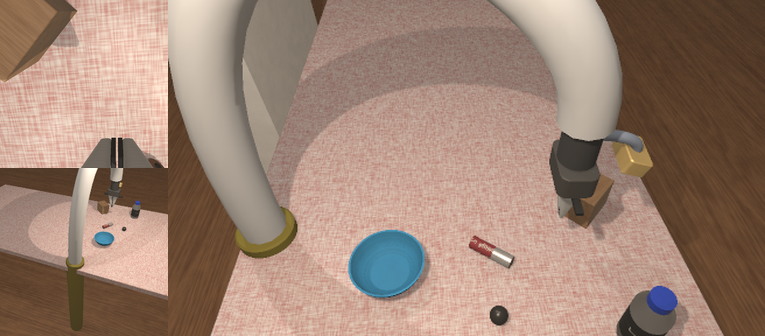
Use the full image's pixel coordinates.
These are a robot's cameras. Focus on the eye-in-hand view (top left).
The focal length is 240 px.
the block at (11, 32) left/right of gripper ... left
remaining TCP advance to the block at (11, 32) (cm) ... 2.5
